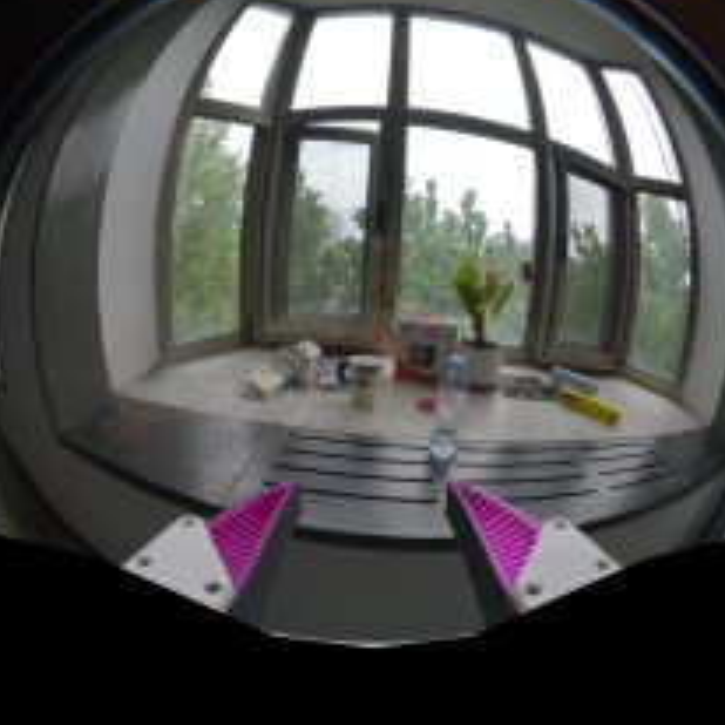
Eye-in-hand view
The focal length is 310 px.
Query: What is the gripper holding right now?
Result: The gripper isn't holding anything; its jaws are open and empty.
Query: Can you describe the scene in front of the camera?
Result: A wide window with several panes looks out on green trees under a pale sky. On the speckled ledge below it are a potted plant, a box, a mug and a few other small items, with a clear bottle near the front. Two gripper fingers with bright magenta ribbing reach in from the bottom.
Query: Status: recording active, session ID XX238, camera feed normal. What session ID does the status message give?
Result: XX238
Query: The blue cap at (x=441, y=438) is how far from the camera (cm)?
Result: 61.3 centimeters
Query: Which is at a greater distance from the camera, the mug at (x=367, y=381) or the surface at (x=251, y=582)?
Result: the mug at (x=367, y=381)
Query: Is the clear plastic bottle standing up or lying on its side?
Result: The bottle is standing upright.
